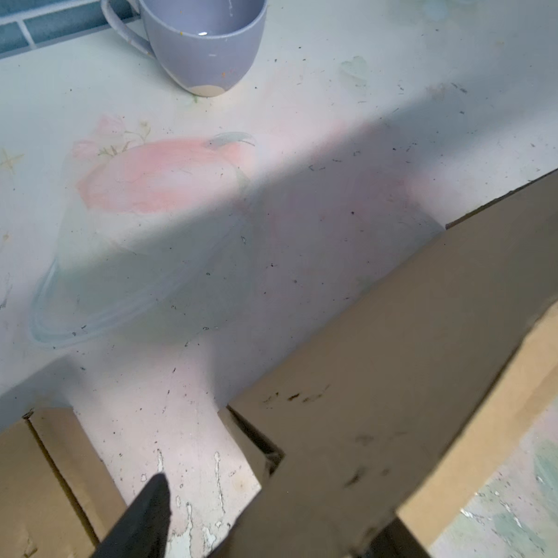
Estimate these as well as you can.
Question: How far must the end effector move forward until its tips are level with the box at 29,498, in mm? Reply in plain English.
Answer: The approach depth from the fingertips to the box at 29,498 is about 63 millimeters.

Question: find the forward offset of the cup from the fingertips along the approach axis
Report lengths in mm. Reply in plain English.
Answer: The fingertips would draw level with the cup after a forward move of 274 millimeters.

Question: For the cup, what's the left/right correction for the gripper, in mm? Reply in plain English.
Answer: Taken left-right from the claw, the cup is located 27 millimeters left.

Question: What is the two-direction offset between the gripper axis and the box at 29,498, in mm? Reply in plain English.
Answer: For the TCP to aim directly at the box at 29,498, the required in-plane correction is 138 millimeters left and 99 millimeters down.

